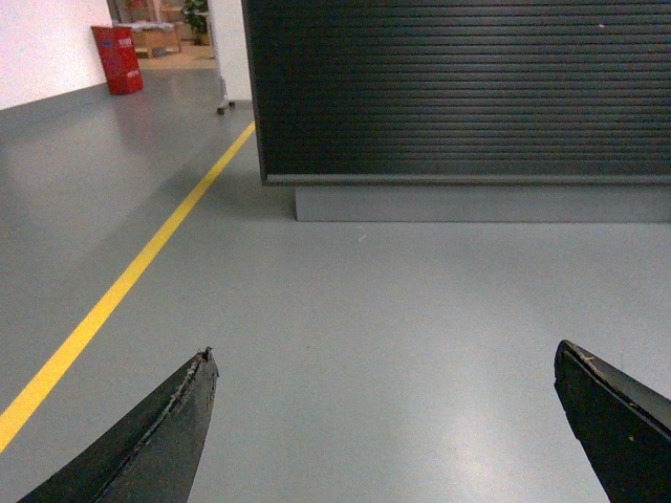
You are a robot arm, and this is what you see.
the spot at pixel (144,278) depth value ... 111.9 centimeters
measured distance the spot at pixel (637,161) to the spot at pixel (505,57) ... 52.1 centimeters
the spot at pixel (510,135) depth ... 120.5 centimeters
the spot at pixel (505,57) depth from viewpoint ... 110.7 centimeters
